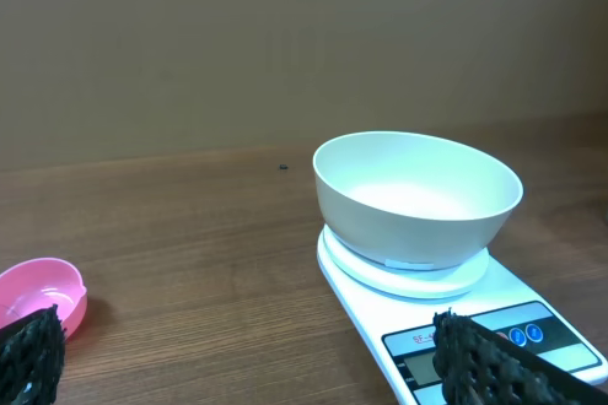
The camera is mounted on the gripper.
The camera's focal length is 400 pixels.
Vertical direction in the photo, the bowl seen at <419, 196> to the scale seen at <383, 293>: down.
In image coordinates, the bowl seen at <419, 196> lies on the following side of the gripper: right.
Horizontal side of the scale seen at <383, 293> where the fingertips appear: left
